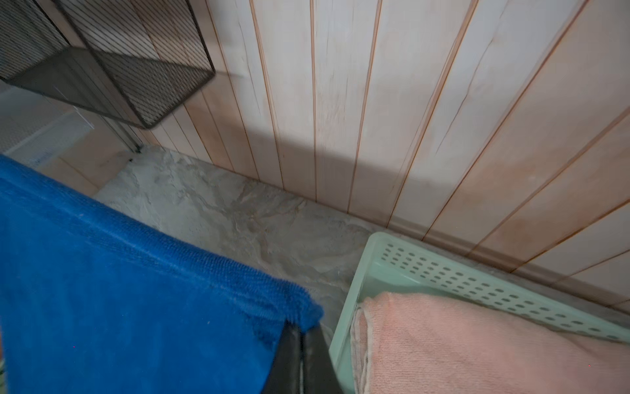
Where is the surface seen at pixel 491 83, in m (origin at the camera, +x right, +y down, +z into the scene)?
(0.179, -0.096, 0.205)

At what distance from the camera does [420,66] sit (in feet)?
0.725

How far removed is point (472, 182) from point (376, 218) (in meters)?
0.169

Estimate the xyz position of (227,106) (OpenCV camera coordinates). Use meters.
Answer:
(-0.127, -0.141, 0.385)

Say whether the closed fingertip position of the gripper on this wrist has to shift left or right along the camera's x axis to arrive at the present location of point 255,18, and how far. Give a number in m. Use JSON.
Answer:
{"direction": "left", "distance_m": 0.052}

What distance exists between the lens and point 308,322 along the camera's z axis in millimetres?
80

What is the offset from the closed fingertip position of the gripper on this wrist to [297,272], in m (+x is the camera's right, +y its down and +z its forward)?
(-0.004, 0.077, 0.284)

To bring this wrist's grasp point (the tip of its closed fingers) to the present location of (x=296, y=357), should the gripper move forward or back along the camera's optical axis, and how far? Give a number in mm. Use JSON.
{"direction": "back", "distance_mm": 28}

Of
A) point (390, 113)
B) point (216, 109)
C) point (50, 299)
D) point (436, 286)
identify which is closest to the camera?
point (50, 299)

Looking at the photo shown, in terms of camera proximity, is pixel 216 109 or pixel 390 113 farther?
pixel 216 109

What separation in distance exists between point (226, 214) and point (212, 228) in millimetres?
37

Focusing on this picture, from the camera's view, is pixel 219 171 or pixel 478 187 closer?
pixel 478 187

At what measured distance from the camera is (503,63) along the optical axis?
19.2 cm

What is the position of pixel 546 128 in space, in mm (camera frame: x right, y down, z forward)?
(236, -58, 211)

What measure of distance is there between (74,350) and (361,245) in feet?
1.171

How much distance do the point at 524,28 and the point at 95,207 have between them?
0.326 metres

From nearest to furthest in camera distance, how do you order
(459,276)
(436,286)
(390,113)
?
(390,113), (459,276), (436,286)

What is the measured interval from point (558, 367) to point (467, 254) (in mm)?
155

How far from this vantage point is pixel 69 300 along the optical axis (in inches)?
5.68

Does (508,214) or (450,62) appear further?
(508,214)

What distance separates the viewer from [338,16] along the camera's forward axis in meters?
0.221

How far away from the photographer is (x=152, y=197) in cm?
50.7

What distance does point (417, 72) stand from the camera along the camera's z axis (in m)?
0.225

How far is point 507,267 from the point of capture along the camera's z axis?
35.7 cm

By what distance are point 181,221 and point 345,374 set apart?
393 millimetres

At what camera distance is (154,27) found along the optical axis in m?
0.327

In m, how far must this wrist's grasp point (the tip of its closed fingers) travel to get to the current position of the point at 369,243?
0.237
